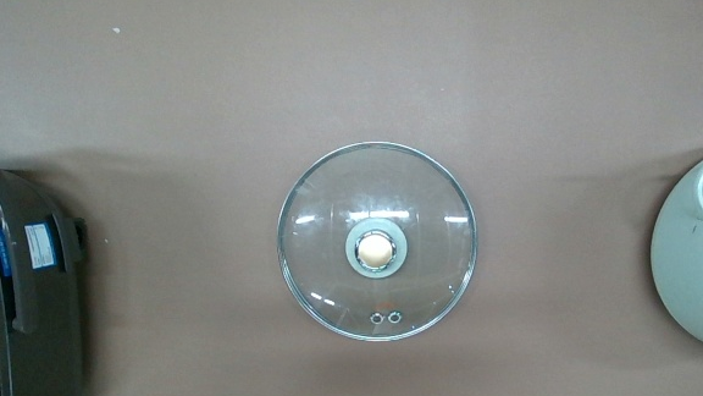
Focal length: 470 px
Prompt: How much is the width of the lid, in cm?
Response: 23.6

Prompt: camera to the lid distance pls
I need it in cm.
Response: 51.3

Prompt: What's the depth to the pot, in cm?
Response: 45.9

